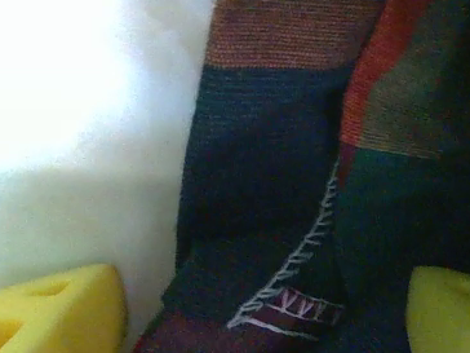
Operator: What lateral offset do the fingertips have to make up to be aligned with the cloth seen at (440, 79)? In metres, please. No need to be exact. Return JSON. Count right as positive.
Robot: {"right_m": 0.03}
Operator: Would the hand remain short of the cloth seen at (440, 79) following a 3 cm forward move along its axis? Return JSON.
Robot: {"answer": false}
